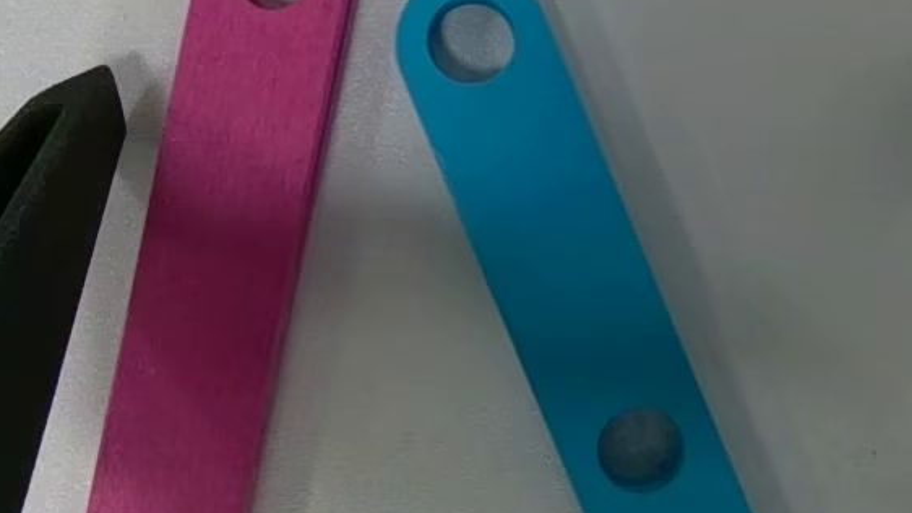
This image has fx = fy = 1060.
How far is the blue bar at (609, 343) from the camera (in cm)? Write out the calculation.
Actual span ≈ 1.8 cm
Edges: (527, 377), (673, 317)
Span in pixels = √((673 - 527)² + (377 - 317)²) = 158 px
Depth = focal length · actual span / span in pixels = 1060 · 1.8 / 158 = 12.1 cm
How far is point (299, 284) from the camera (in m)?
0.129
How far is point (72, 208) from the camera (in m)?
0.111
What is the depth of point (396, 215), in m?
0.129
